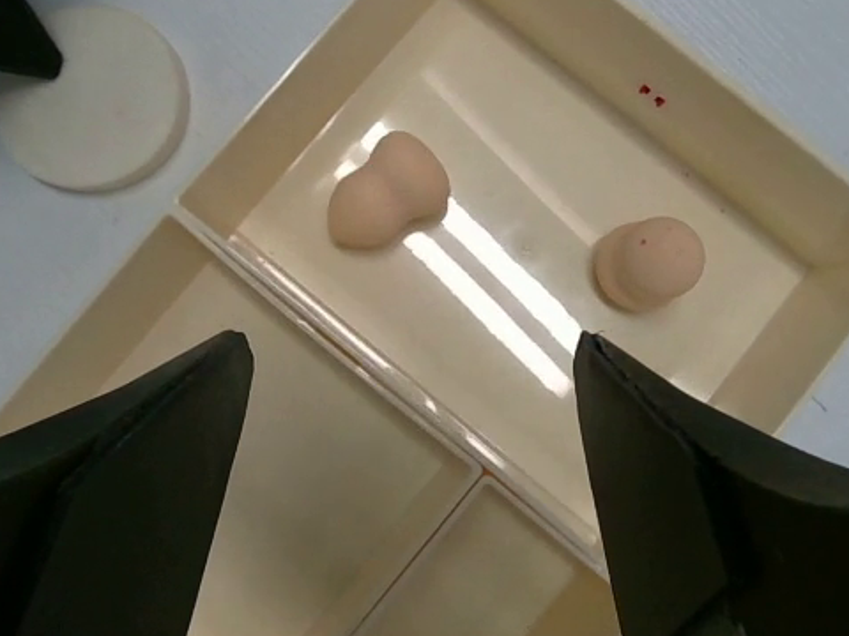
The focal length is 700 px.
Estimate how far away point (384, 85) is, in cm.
32.4
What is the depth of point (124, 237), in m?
0.322
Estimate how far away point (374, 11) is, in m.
0.278
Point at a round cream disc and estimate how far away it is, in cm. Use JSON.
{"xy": [92, 129], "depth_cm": 32.4}
